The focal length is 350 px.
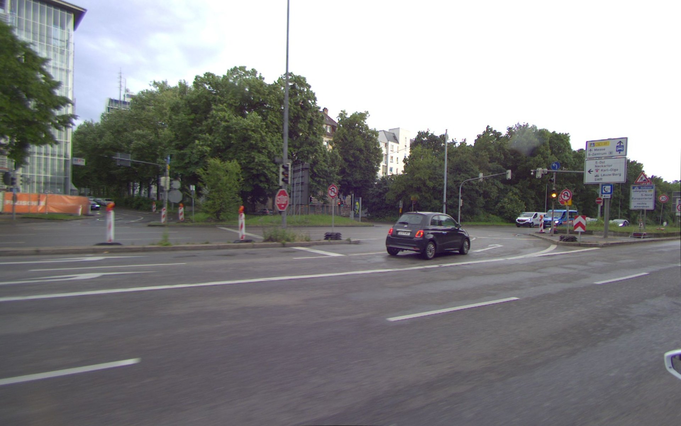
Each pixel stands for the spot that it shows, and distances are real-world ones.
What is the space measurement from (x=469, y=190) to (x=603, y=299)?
143 ft

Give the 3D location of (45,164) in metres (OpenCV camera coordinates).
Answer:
(-33.79, -5.55, 39.73)

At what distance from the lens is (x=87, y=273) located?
6742mm

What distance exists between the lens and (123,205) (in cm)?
6321

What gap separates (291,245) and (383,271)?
18.7ft

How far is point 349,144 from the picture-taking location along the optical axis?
2118 inches

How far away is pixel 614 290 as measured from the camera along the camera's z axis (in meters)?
6.86

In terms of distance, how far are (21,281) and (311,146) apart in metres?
37.2

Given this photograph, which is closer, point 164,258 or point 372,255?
point 164,258

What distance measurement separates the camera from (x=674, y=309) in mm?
5586

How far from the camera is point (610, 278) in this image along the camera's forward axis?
805cm

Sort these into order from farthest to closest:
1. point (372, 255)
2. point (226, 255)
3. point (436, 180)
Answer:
point (436, 180) → point (372, 255) → point (226, 255)

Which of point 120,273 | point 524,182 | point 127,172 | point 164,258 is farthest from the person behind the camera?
point 127,172

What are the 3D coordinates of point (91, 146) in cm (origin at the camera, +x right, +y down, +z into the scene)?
(-4895, -1291, 6785)

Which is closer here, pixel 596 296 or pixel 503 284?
pixel 596 296

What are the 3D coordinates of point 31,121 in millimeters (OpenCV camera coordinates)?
(-21543, -6240, 24111)

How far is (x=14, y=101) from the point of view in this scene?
22.9 metres

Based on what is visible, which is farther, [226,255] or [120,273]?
[226,255]

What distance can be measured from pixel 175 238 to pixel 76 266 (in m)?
6.05

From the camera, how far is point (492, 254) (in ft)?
38.4

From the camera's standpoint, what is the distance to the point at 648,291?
268 inches

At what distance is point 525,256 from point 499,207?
151 feet

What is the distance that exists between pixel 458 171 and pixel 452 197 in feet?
15.3
